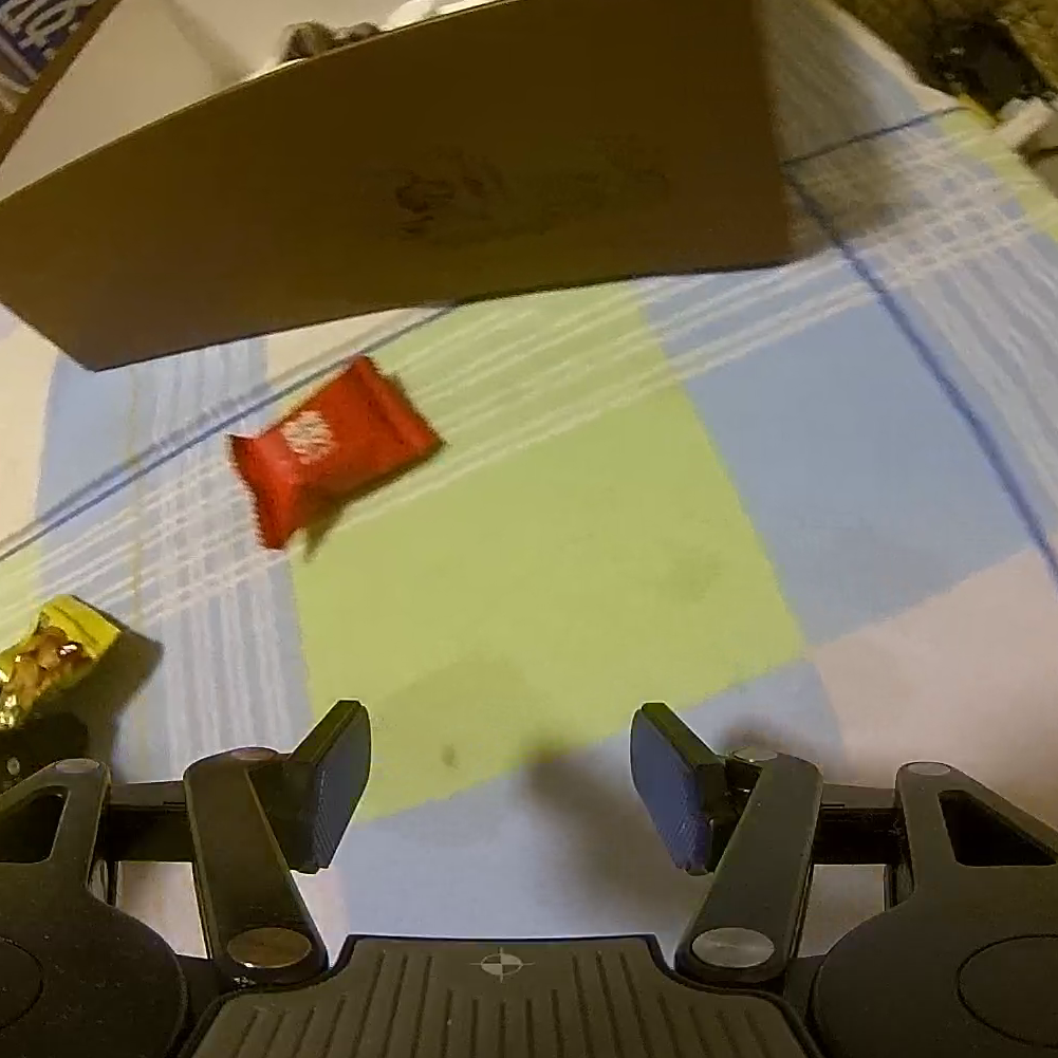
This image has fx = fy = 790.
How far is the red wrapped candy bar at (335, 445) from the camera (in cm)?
27.9
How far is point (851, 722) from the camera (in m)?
0.19
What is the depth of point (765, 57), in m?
0.17
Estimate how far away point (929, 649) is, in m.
0.18
